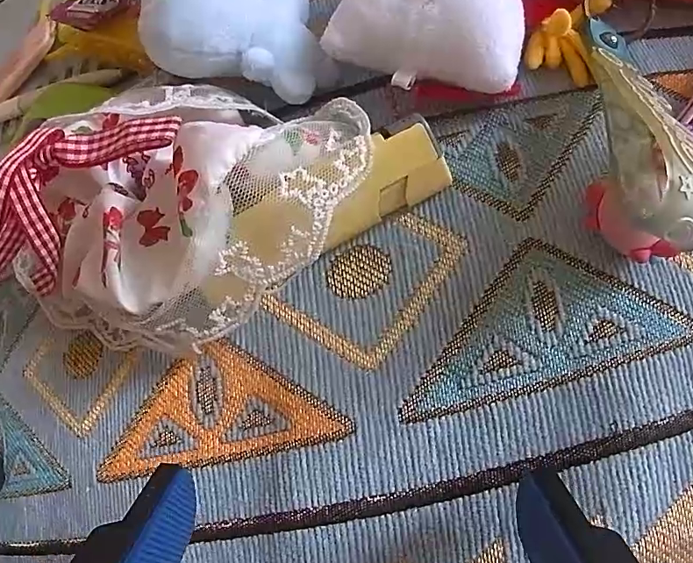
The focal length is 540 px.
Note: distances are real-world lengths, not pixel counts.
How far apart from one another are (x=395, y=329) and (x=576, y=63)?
0.102 metres

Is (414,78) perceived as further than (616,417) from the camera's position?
Yes

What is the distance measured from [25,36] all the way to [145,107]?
0.208m

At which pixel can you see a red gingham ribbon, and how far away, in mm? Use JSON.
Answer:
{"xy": [25, 188], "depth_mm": 130}

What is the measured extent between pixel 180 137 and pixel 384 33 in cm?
6.3

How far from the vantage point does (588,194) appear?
0.137 meters

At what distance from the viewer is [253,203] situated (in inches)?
4.97

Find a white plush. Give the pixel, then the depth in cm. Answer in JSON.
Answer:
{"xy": [434, 18], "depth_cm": 13.6}

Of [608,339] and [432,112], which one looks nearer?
[608,339]

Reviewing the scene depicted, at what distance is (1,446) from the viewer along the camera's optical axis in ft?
0.535

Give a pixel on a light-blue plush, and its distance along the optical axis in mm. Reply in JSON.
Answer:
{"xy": [224, 5], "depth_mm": 143}

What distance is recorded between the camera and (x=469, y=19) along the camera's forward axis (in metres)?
0.135

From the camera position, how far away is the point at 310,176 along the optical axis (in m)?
0.129

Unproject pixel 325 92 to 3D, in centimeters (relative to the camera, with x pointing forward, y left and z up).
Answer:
(16.8, 0.7, 6.2)

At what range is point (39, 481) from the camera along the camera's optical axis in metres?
0.153

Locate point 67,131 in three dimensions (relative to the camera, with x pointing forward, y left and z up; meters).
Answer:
(0.138, 0.080, 0.045)

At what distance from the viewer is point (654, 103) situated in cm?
11.6

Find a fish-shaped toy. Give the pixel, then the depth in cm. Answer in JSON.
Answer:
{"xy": [653, 163], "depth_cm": 10.2}

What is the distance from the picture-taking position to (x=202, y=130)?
12.5cm

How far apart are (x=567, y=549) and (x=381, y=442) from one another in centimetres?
6.0
